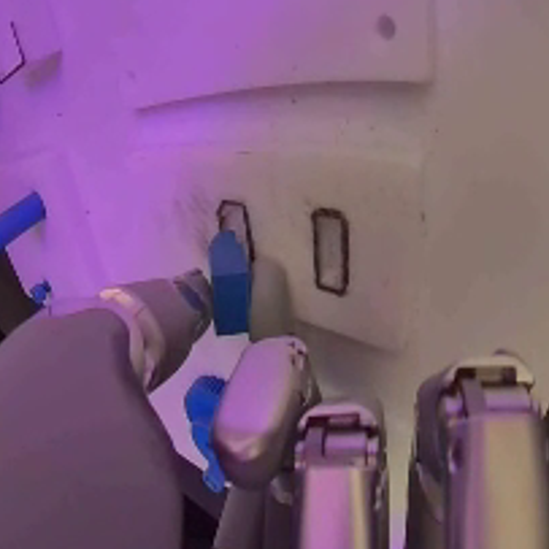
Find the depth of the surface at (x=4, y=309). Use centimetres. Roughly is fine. About 47 cm from the camera.
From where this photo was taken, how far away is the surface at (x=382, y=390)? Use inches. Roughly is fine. 6 in or so.
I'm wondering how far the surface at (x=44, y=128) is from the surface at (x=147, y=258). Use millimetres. Just about 93 mm.
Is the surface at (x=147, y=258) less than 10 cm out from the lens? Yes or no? no
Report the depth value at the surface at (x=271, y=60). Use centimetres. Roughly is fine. Roughly 10 cm from the viewpoint.
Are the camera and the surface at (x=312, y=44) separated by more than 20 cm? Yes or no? no
